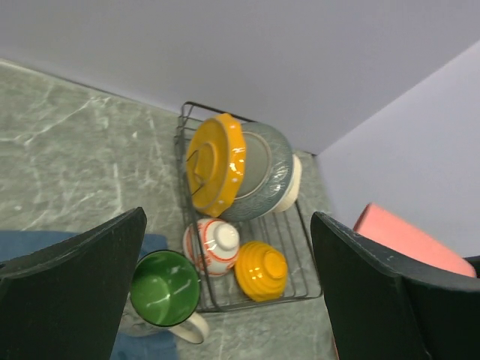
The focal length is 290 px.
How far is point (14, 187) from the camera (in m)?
0.440
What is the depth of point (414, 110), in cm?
78.2
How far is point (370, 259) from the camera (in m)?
0.084
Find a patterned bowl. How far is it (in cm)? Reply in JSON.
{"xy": [268, 161], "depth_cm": 55.2}
